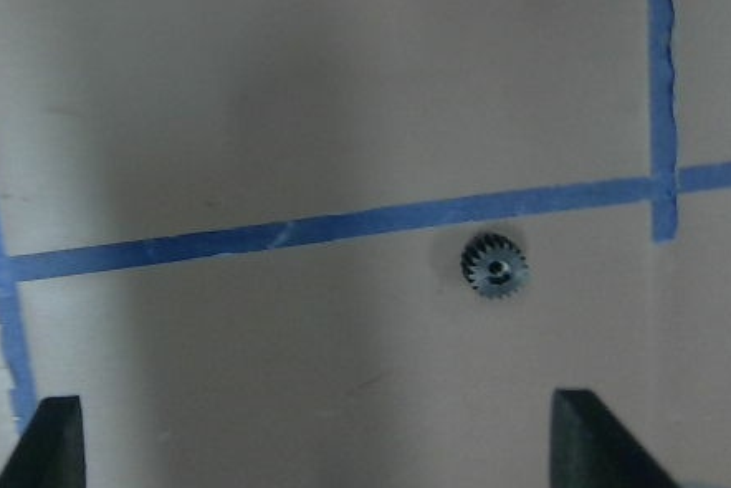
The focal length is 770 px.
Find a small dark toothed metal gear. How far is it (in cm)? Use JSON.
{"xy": [492, 262], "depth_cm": 28.0}
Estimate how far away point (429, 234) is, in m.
0.279
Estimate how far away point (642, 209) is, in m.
0.279
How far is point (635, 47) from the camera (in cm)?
26.7
